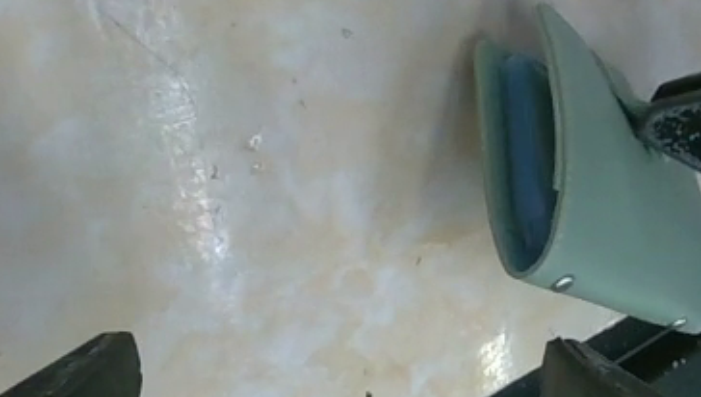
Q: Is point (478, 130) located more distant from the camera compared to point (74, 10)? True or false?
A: True
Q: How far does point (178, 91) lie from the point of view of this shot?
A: Approximately 20.3 centimetres
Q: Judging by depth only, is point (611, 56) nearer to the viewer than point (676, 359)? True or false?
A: True
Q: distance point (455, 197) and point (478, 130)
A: Approximately 2.2 centimetres
